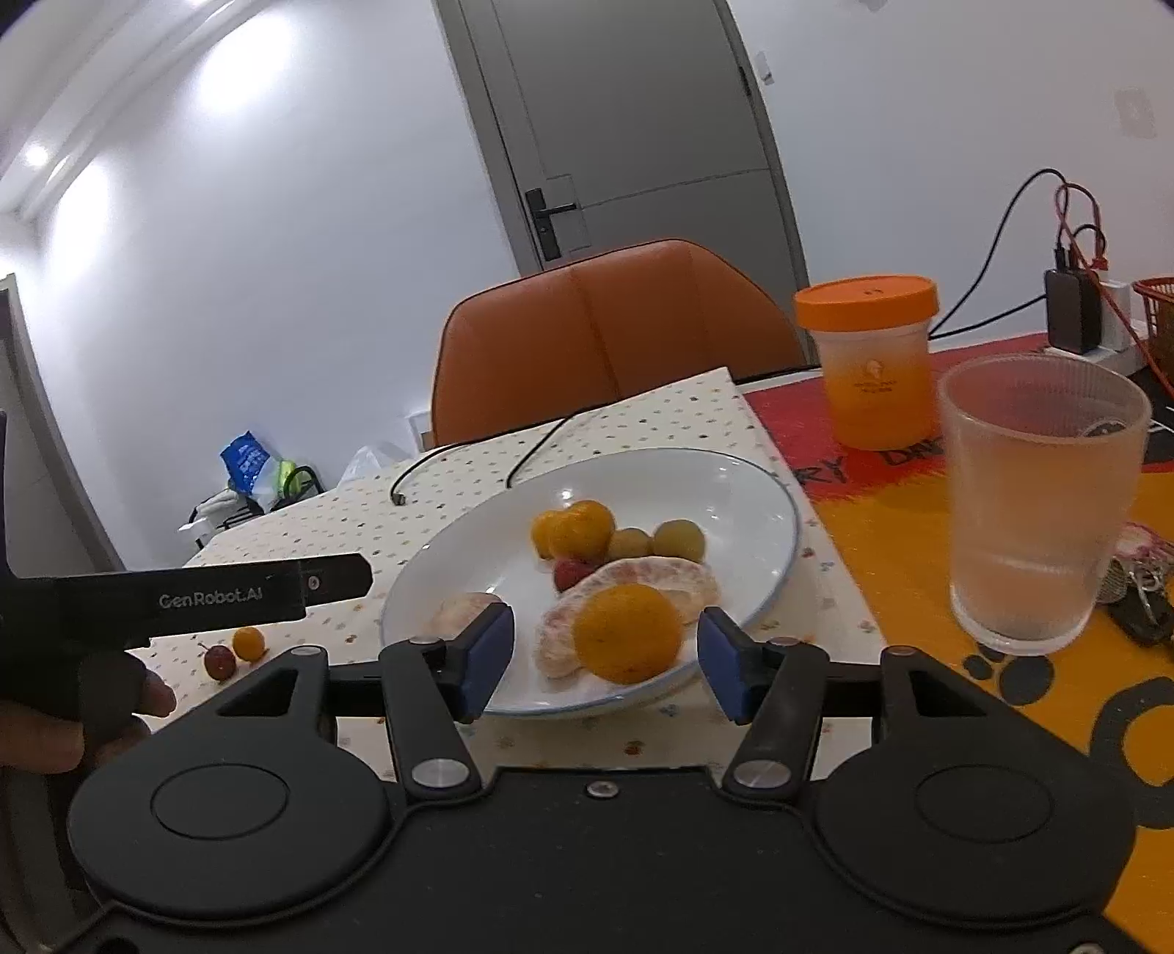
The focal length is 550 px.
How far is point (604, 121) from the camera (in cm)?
139.7
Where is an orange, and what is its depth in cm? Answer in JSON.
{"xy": [625, 630], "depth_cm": 19.6}
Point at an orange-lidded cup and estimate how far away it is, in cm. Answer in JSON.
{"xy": [870, 326], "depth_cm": 29.4}
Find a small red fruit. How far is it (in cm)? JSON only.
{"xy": [569, 571], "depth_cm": 26.7}
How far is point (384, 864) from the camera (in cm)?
4.1
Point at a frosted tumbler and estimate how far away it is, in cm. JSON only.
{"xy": [1017, 564], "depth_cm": 14.8}
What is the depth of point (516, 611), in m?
0.282
